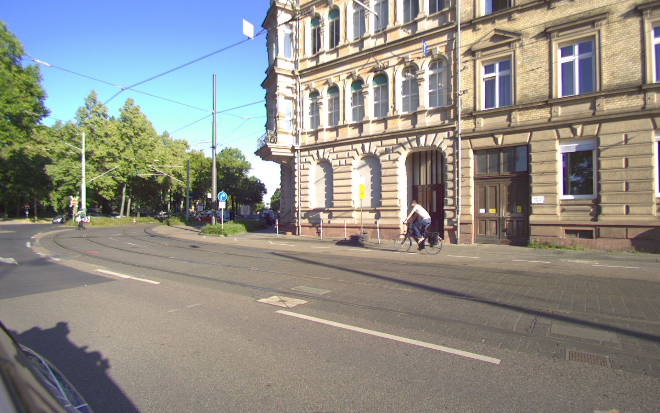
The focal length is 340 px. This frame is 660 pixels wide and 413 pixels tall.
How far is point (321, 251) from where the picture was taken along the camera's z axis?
11.4 metres

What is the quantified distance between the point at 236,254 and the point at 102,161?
44.5 meters

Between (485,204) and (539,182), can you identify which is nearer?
(539,182)

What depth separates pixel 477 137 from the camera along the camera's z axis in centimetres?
1418

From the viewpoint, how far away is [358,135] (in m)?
17.3

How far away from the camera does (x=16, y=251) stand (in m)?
11.6

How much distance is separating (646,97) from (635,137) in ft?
4.17

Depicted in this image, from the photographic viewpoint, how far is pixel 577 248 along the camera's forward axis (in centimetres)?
1122

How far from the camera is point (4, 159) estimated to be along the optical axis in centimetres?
7190

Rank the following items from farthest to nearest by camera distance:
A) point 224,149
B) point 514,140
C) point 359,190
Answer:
point 224,149
point 359,190
point 514,140

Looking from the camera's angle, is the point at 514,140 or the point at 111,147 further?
the point at 111,147

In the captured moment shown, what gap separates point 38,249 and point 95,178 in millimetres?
35021

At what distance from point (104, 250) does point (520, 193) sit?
50.2 feet

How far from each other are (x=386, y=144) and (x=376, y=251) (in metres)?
6.94

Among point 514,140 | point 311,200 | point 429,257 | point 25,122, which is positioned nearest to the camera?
point 429,257

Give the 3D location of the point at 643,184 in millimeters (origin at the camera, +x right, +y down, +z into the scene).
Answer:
(10422, -652, 11229)

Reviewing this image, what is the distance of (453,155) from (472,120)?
1549 millimetres

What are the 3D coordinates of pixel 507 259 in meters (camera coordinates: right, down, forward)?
(4.84, 1.40, 9.09)

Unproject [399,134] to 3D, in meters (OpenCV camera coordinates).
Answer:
(3.52, -3.23, 16.09)

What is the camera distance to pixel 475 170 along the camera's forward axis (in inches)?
569

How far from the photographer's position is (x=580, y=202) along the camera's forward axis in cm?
1221

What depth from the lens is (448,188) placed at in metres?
14.8

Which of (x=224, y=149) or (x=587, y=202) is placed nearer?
(x=587, y=202)
